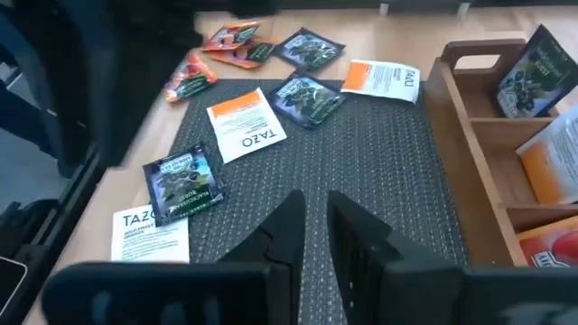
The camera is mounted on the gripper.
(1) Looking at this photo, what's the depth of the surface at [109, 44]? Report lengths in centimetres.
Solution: 11.8
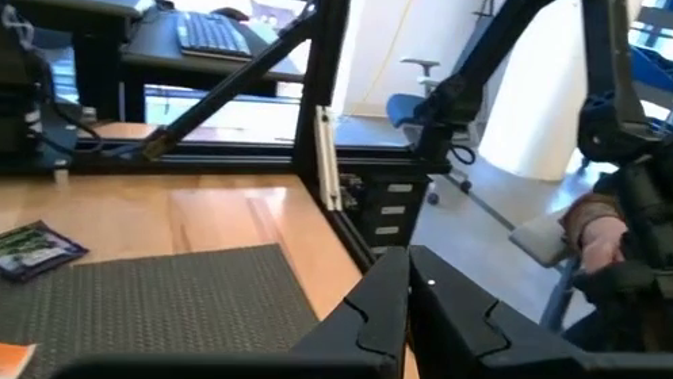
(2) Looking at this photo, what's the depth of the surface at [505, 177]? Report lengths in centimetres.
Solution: 369.9
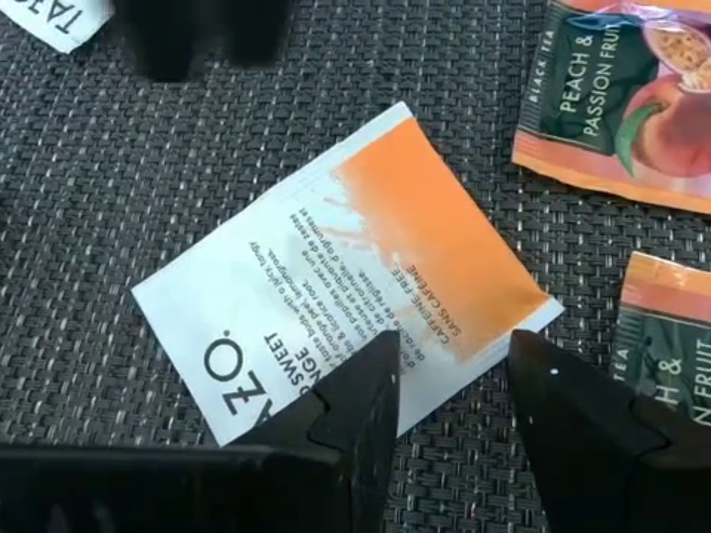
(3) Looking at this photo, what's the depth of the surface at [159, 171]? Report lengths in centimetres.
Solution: 14.3
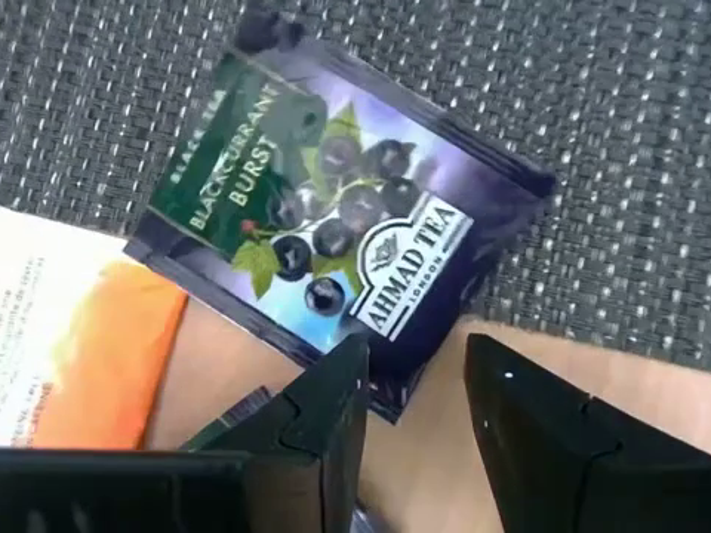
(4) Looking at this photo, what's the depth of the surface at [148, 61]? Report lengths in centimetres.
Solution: 13.0
